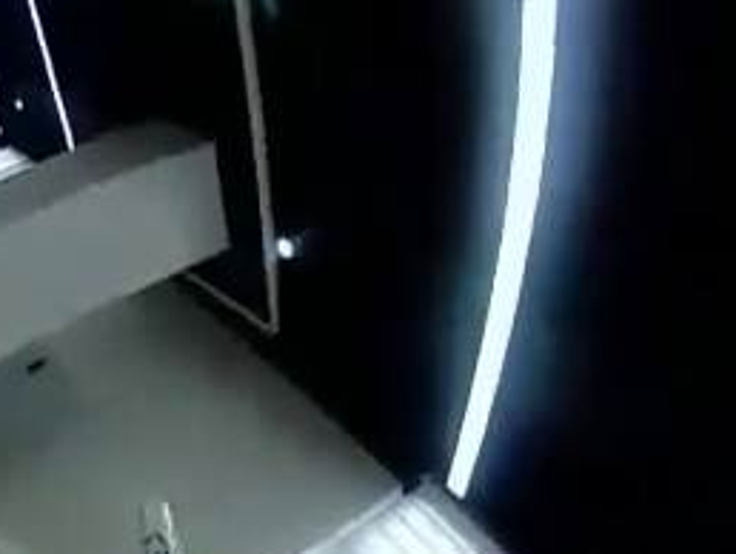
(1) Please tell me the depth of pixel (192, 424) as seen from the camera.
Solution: 314.0cm
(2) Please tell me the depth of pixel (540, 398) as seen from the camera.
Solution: 261.2cm
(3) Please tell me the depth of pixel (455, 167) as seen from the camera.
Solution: 254.0cm
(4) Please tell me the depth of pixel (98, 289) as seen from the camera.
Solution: 297.2cm
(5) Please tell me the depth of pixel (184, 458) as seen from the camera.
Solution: 295.1cm
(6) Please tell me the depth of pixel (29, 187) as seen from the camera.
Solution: 277.7cm
